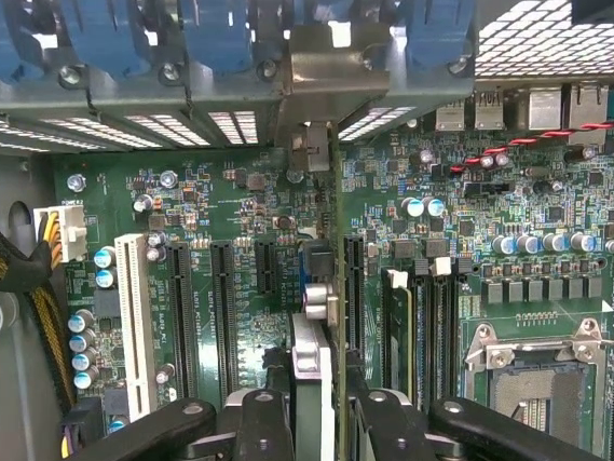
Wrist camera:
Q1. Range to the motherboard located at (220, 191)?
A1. 198 millimeters.

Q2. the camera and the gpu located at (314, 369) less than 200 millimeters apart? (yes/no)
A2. Yes.

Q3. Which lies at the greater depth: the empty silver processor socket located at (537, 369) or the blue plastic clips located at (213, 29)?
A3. The empty silver processor socket.

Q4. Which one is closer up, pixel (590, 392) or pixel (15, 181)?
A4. Pixel (15, 181).

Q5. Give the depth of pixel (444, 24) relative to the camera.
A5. 79 millimeters.

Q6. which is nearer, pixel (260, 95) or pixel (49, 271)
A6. Pixel (260, 95).

